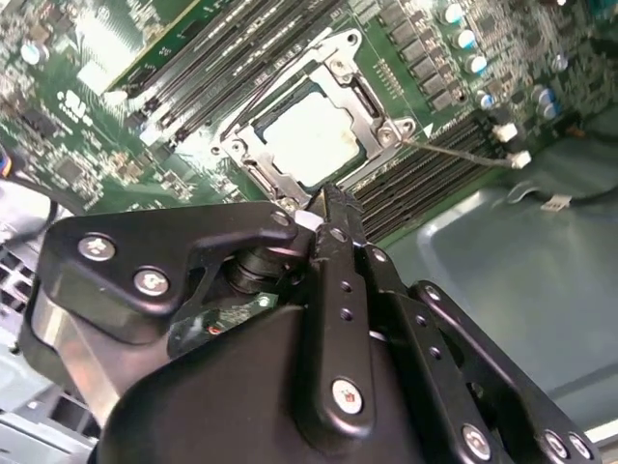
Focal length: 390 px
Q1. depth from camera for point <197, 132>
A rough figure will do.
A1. About 21 centimetres

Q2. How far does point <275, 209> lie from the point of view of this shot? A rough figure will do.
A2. About 12 centimetres

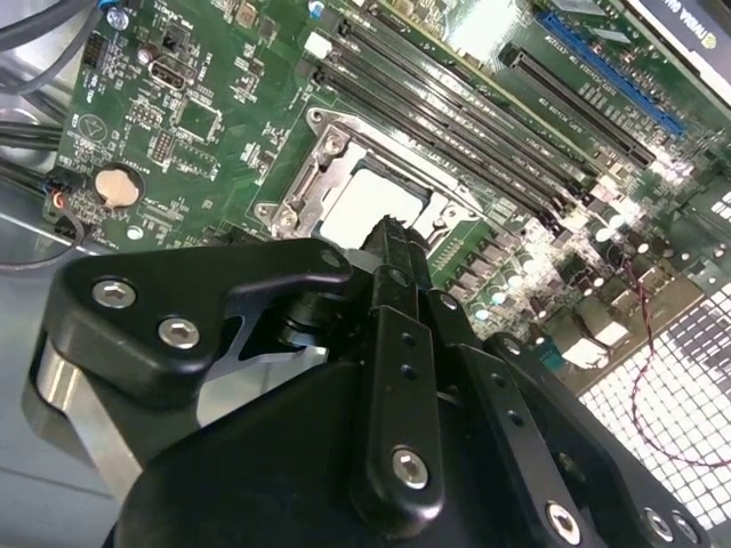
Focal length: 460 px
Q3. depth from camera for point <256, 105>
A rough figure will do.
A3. About 20 centimetres

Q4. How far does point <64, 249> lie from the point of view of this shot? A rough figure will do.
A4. About 23 centimetres

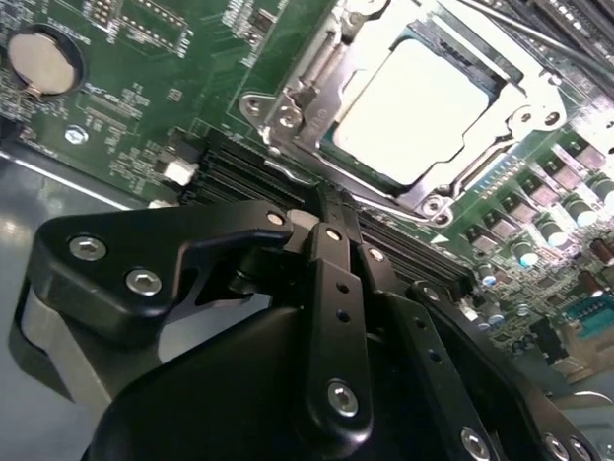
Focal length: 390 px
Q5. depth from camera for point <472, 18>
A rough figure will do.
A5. About 12 centimetres

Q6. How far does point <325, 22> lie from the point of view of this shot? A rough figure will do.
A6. About 12 centimetres

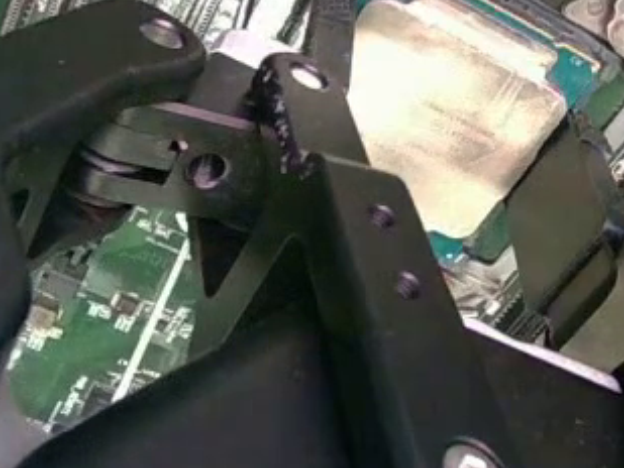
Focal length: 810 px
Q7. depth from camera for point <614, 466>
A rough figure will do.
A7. About 8 centimetres

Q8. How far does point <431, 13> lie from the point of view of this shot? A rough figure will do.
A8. About 13 centimetres

